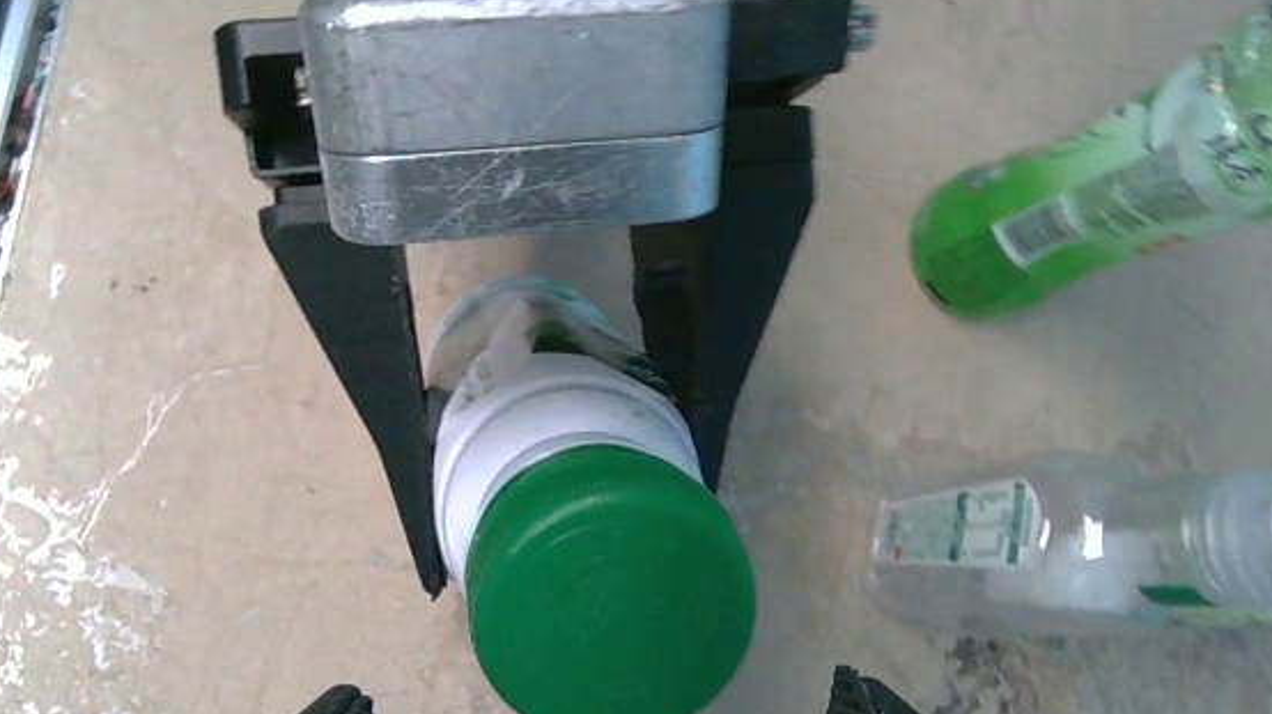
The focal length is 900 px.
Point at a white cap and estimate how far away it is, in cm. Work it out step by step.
Position in the image: (1261, 547)
Opposite edges: (1259, 474), (1259, 607)
Apparent span = 607 − 474 = 133 px
Real span ≈ 3.7 cm
Depth = focal length × real span ÷ apparent span = 900 × 3.7 ÷ 133 = 25.0 cm
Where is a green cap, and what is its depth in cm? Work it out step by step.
Position in the image: (607, 563)
Opposite edges: (478, 657), (733, 530)
Apparent span = √((733 − 478)² + (657 − 530)²) = 285 px
Real span ≈ 3.8 cm
Depth = focal length × real span ÷ apparent span = 900 × 3.8 ÷ 285 = 12.0 cm
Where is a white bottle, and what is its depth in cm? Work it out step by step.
Position in the image: (1057, 542)
Opposite edges: (1095, 459), (1100, 631)
Apparent span = √((1100 − 1095)² + (631 − 459)²) = 172 px
Real span ≈ 5.8 cm
Depth = focal length × real span ÷ apparent span = 900 × 5.8 ÷ 172 = 30.3 cm
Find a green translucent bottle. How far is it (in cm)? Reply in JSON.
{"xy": [1220, 150], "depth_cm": 28.3}
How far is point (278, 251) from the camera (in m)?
0.143
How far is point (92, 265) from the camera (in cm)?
29.0
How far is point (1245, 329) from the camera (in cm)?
49.5
